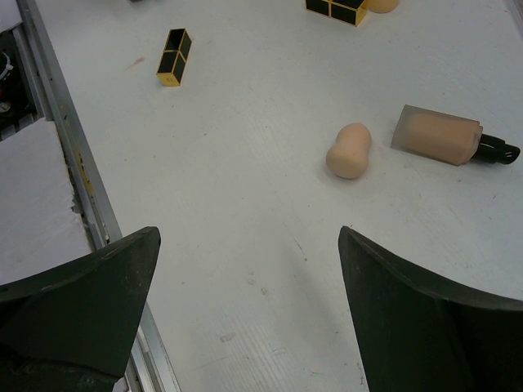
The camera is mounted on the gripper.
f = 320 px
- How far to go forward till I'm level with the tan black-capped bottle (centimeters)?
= 14.2
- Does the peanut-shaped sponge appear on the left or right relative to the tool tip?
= right
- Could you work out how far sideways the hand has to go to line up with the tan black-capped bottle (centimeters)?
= 16.0 to the right
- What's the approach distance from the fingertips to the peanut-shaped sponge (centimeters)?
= 13.5
